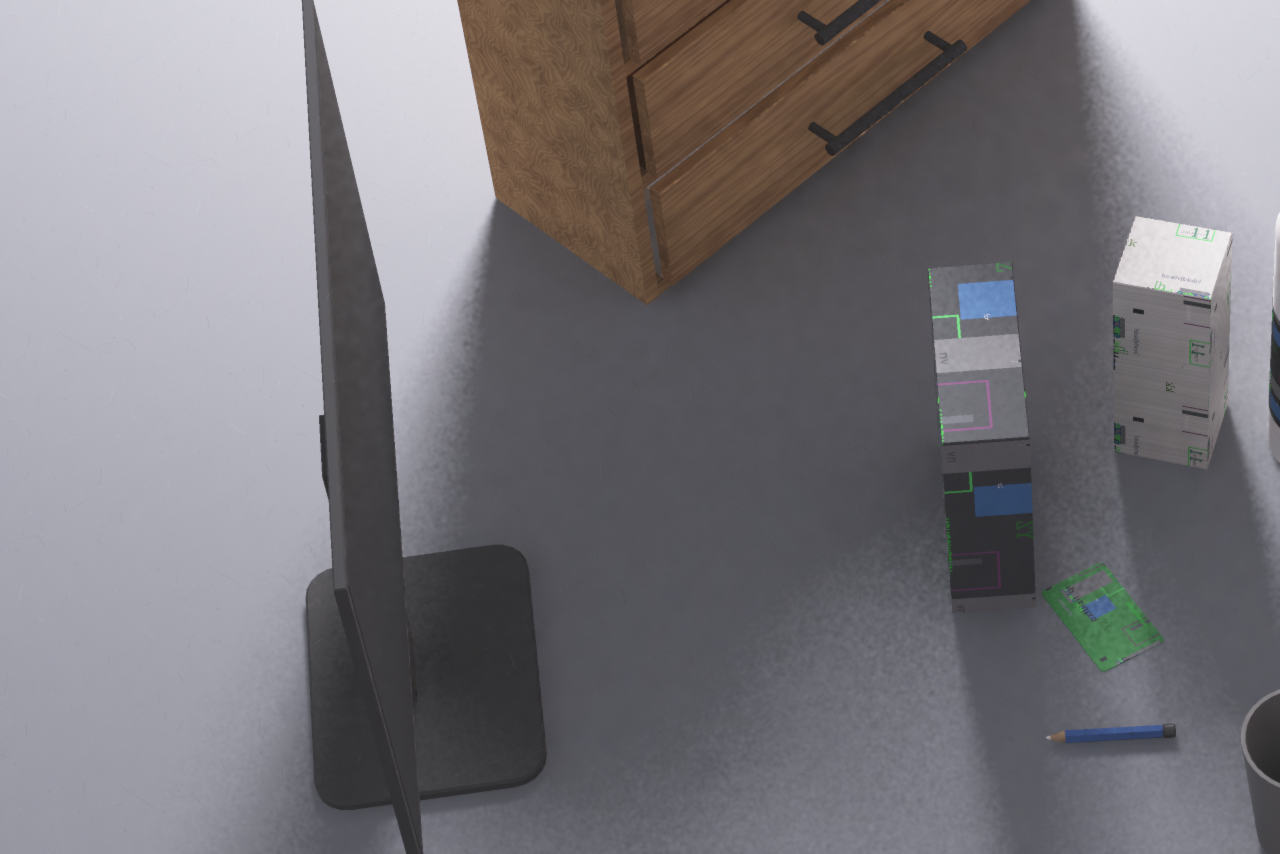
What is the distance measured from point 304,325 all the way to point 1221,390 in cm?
73.7

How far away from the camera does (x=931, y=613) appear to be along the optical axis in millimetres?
2750

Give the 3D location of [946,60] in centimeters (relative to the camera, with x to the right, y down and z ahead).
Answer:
(24.8, -29.7, 301.3)

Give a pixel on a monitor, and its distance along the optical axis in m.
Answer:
(444, 590), 2.798 m

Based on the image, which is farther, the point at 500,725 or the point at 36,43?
the point at 36,43

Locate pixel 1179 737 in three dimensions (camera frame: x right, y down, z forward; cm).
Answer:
(38.6, 22.2, 265.8)

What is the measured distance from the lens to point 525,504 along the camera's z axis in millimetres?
2856

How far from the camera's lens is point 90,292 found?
119.91 inches

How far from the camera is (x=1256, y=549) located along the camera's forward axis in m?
2.76

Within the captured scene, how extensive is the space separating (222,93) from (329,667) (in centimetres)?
63.4

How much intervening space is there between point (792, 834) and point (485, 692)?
259 mm

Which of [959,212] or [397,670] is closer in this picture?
[397,670]

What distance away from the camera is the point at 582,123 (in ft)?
9.39

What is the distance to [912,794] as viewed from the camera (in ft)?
8.70

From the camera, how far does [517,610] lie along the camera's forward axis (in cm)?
277.9

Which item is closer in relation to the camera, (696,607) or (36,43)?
(696,607)

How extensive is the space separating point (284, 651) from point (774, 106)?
0.58m

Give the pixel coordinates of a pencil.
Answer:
(1115, 733)

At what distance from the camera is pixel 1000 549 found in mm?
2689
